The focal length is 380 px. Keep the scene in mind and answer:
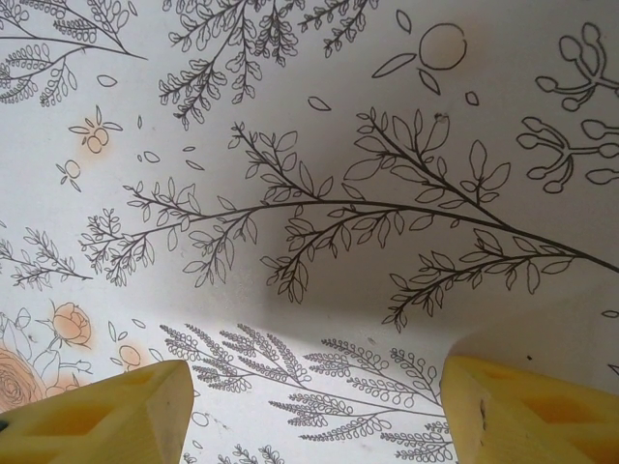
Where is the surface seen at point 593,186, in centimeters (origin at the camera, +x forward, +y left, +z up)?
(7.3, -5.5, 0.9)

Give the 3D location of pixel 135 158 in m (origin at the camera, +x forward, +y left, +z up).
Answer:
(0.106, 0.050, 0.021)

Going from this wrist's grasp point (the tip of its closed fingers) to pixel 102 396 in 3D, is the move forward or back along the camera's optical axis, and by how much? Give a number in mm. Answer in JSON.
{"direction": "back", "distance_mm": 22}

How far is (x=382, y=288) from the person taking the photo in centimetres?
9.3

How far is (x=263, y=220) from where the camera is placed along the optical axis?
0.098m

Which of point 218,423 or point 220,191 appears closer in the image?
point 220,191

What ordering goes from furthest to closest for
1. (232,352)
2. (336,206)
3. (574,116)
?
(232,352) > (336,206) > (574,116)

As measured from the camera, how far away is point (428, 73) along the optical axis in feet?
0.252

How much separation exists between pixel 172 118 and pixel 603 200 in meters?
0.100

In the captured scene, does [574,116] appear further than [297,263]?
No

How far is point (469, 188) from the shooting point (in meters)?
0.080

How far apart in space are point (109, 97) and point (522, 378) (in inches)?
4.82

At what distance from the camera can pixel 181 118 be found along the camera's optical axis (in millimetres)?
98

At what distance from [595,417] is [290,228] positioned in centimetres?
7.1

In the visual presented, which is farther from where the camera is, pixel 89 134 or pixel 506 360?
pixel 89 134

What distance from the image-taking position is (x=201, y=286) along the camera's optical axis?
110mm

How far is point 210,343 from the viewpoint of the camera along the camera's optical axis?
115 mm

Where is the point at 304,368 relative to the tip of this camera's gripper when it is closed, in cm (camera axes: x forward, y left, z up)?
(1.3, 0.4, -0.3)

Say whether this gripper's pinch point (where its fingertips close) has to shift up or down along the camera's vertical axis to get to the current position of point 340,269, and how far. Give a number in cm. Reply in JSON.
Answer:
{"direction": "up", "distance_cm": 2.6}

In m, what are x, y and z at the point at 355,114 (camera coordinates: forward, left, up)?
(0.084, -0.010, 0.026)

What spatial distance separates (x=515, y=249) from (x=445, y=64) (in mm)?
41

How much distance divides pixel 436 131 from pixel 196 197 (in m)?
0.063

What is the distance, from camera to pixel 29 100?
11.3cm

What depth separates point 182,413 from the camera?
0.288 feet

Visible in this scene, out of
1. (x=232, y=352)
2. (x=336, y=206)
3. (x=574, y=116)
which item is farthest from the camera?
(x=232, y=352)

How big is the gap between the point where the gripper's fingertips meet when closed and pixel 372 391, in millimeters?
19

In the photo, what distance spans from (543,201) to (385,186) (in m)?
0.032
